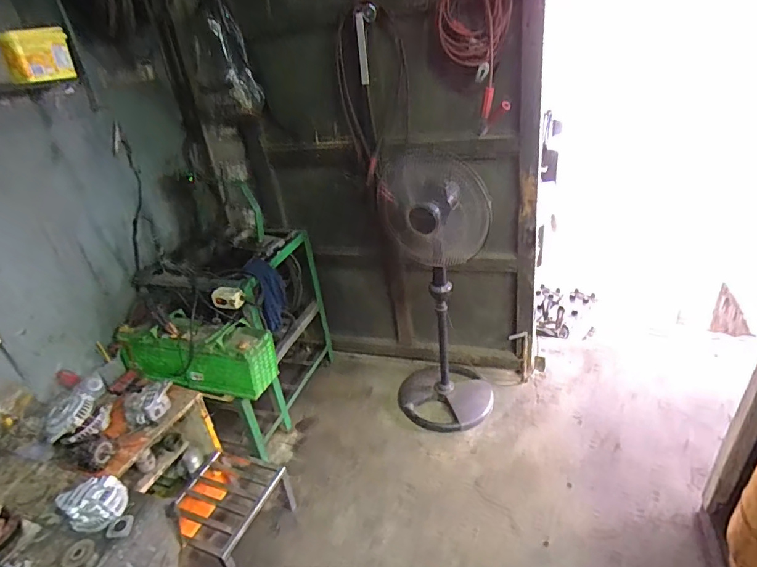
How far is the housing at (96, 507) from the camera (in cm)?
110.3
